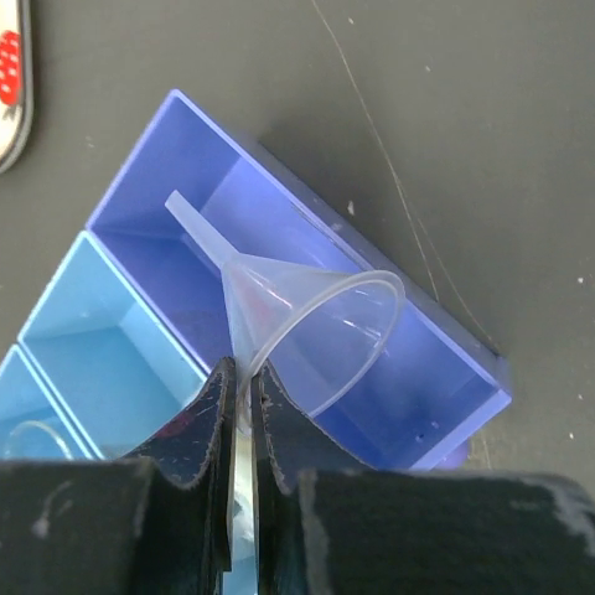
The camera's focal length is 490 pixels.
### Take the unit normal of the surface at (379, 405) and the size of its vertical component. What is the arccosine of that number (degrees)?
~2 deg

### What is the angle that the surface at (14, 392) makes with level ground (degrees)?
~90 deg

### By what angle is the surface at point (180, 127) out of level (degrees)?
~88 deg

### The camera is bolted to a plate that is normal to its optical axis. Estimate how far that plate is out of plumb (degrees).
~67 deg

